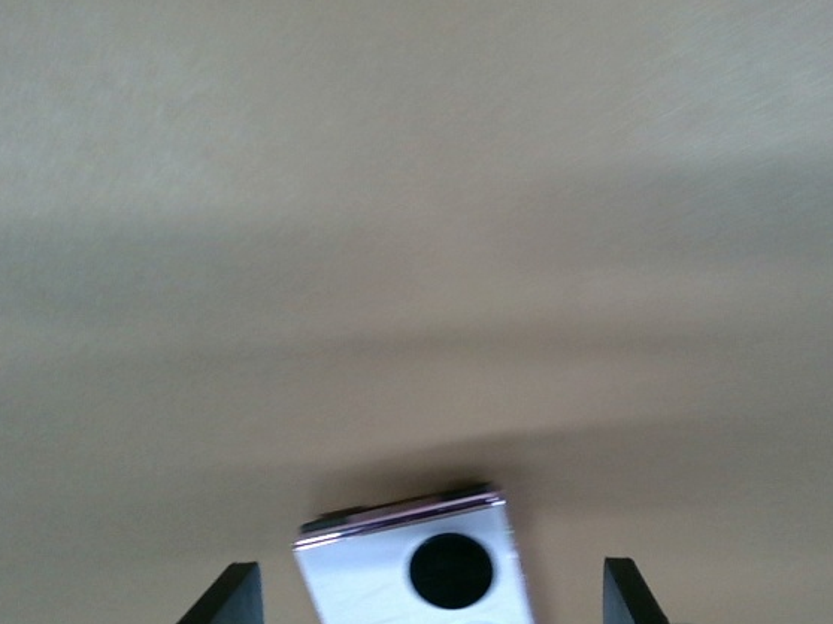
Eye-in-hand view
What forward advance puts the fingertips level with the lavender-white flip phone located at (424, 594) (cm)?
4.0 centimeters
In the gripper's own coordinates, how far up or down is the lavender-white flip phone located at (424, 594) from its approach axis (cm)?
down: 2.8 centimeters
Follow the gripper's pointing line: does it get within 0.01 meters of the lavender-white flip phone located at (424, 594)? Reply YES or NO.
NO
